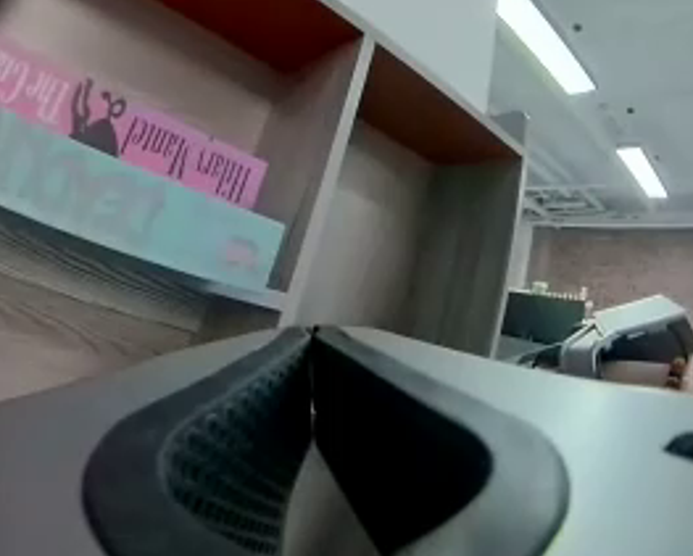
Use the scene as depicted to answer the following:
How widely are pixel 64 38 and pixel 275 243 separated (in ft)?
0.830

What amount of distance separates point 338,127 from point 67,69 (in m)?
0.173

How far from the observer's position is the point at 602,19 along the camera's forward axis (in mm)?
1779

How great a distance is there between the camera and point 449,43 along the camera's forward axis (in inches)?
19.60

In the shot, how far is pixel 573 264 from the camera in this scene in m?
4.886

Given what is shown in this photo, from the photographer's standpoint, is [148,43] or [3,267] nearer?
[3,267]

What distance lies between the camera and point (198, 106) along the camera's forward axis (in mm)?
309

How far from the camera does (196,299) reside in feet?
1.088

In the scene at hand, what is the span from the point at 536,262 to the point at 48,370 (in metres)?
5.715

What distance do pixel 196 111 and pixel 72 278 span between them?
17.3 cm

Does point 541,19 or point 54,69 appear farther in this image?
point 541,19

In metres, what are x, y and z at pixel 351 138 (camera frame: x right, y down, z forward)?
(0.007, -0.151, 0.418)

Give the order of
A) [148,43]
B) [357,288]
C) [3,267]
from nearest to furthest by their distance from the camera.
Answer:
1. [3,267]
2. [148,43]
3. [357,288]

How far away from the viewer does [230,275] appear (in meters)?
0.175

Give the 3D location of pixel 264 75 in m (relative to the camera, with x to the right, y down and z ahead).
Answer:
(-0.079, -0.192, 0.341)

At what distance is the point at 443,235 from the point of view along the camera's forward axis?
47.9cm

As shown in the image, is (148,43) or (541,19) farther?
(541,19)

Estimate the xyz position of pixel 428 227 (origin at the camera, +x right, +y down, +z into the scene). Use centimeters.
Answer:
(10.3, -6.0, 50.0)

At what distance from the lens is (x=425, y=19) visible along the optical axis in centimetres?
46.1

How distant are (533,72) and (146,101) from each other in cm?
295.8

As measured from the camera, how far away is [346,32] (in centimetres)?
26.0

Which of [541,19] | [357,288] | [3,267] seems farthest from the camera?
[541,19]

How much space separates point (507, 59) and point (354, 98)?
2.757 m
